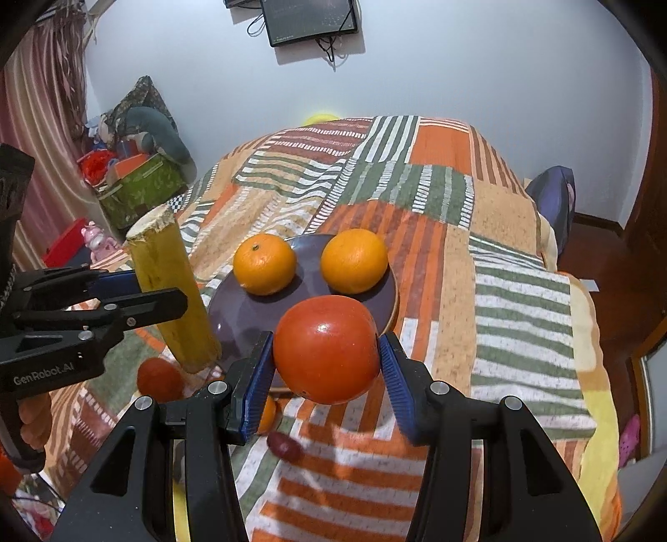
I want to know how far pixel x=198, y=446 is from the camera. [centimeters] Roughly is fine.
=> 5 centimeters
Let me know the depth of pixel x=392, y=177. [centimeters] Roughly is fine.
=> 36 centimeters
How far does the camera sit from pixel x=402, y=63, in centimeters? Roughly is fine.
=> 79 centimeters
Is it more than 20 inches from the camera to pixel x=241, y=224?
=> no
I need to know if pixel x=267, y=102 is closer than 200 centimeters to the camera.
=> yes
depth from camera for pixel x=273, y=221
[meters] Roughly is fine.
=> 0.37 meters
